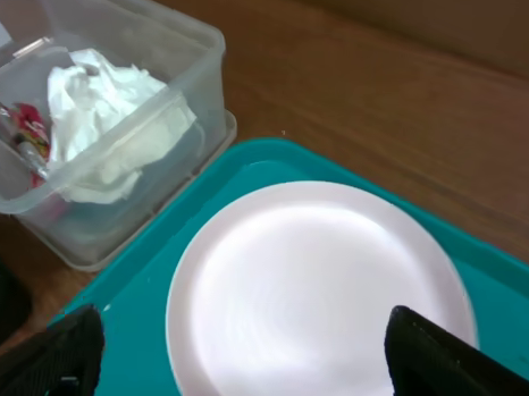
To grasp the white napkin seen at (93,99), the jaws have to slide left.
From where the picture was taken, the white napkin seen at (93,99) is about thirty-three centimetres away.
